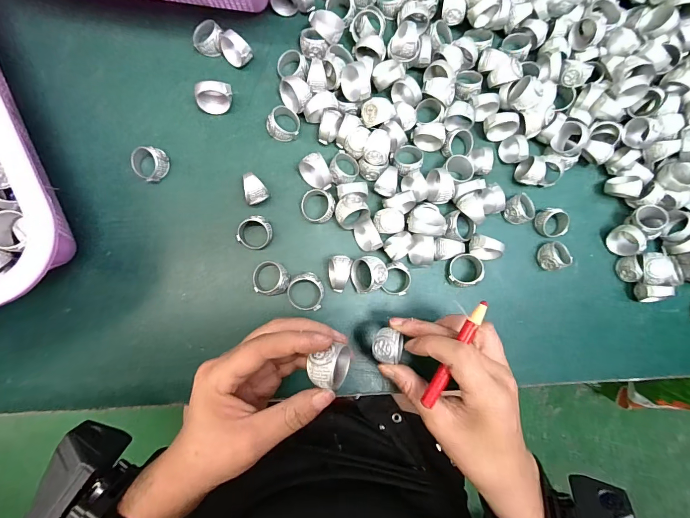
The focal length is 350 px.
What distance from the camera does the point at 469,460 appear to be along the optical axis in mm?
219

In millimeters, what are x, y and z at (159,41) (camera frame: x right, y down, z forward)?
(-155, -181, 296)

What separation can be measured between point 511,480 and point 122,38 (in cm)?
43.5

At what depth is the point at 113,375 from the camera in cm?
26.8

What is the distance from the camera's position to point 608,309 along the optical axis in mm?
310

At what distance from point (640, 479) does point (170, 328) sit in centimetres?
138.0

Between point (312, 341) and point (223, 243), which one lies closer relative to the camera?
point (312, 341)

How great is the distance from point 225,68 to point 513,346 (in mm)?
336

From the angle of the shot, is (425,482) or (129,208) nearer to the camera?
(129,208)

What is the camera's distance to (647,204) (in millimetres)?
299

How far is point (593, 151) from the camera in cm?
30.0

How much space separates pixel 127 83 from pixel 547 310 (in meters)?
0.401

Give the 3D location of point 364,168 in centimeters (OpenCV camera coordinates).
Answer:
(1.6, -7.2, 28.5)

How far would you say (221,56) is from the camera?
0.294 m

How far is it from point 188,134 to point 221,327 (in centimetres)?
15.8

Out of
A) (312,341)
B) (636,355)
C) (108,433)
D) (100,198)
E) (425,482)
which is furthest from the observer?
(425,482)

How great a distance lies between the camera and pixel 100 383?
266 mm

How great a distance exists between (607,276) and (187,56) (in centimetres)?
40.6

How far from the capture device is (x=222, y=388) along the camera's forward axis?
19.1 cm

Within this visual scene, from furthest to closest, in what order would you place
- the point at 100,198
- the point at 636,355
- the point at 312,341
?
the point at 636,355 > the point at 100,198 > the point at 312,341

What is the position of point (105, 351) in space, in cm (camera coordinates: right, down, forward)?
(-18.1, 7.0, 26.8)

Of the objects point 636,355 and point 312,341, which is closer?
point 312,341

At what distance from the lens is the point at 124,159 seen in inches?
11.04
